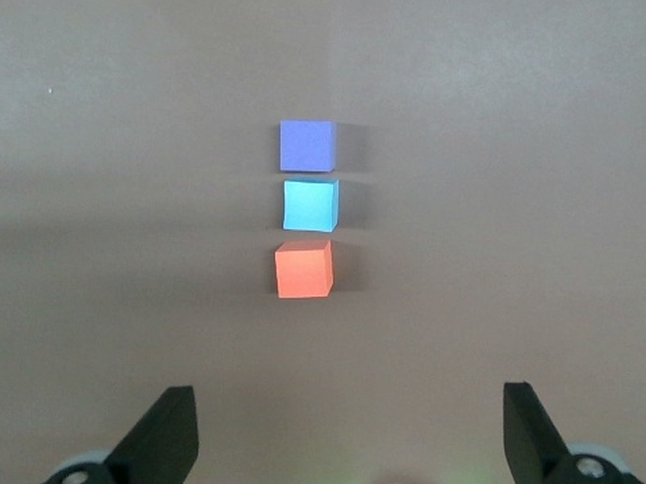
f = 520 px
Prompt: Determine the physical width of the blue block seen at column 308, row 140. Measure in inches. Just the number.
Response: 2.6

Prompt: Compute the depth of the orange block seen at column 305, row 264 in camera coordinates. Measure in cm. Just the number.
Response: 65.5

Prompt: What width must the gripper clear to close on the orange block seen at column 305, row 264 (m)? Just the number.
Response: 0.070

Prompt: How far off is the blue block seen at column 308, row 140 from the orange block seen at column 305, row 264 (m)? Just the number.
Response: 0.155

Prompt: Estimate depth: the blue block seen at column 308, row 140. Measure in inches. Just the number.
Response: 24.7

